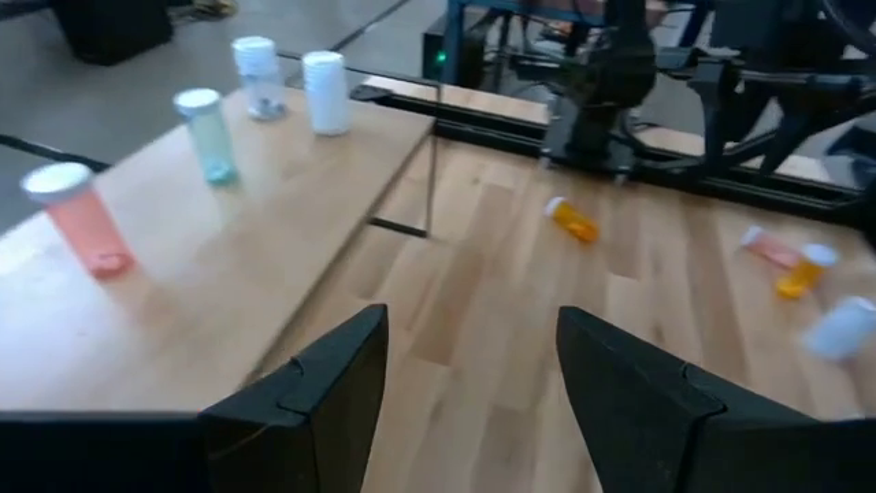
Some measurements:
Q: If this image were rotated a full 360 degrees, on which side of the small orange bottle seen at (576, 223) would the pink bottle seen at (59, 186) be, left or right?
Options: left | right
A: left
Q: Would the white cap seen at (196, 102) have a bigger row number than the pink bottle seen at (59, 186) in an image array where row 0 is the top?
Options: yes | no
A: no
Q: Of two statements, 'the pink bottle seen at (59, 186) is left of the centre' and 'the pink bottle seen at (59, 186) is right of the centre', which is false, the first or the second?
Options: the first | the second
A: the second
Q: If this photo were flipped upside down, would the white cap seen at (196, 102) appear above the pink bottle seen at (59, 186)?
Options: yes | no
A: no
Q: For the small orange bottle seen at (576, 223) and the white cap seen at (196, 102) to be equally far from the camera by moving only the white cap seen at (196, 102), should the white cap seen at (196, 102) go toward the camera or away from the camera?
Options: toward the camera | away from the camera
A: away from the camera
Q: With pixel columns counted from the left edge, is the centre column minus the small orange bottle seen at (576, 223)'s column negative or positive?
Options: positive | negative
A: negative
